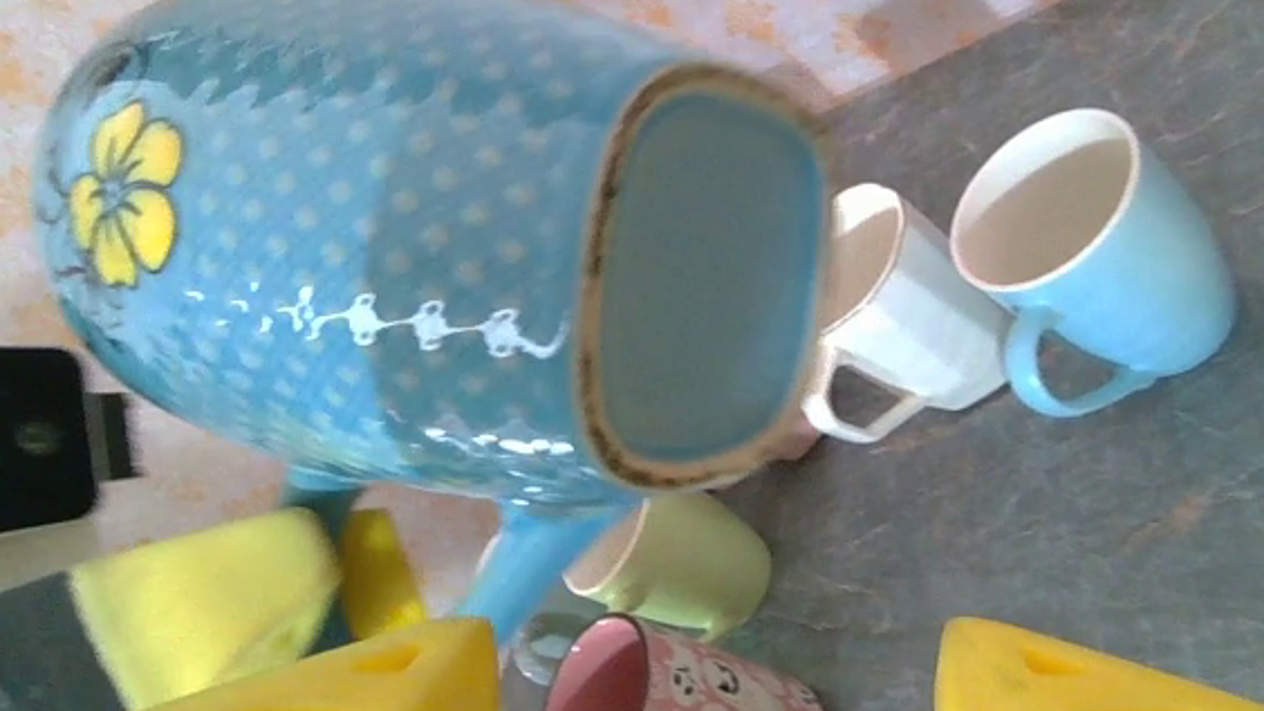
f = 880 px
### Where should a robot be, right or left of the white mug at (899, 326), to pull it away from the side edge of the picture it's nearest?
Left.

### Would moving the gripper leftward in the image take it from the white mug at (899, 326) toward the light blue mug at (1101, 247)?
No.

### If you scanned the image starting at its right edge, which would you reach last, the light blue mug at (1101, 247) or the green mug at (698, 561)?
The green mug.

